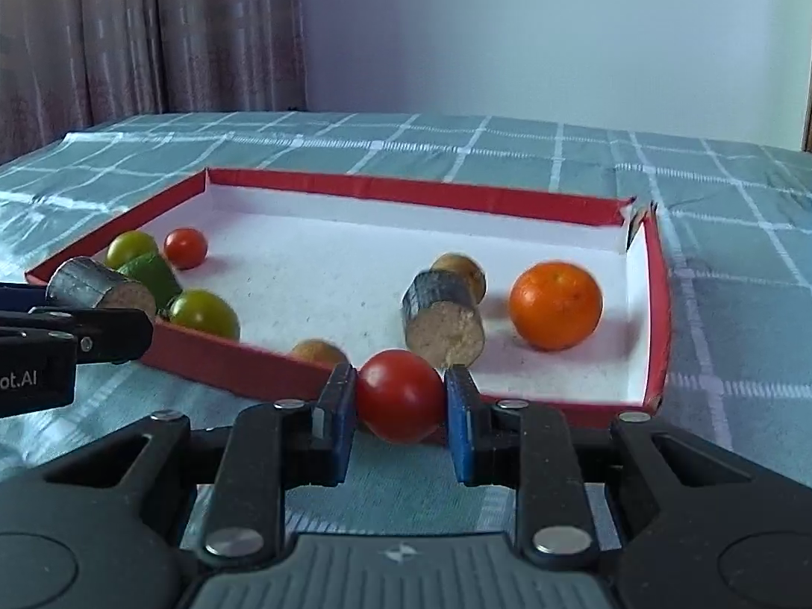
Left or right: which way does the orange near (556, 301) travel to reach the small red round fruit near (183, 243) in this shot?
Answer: left
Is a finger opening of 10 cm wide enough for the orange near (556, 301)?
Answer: yes
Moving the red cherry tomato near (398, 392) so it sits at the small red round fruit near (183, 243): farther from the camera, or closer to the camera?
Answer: farther
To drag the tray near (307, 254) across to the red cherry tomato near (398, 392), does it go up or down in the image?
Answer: down
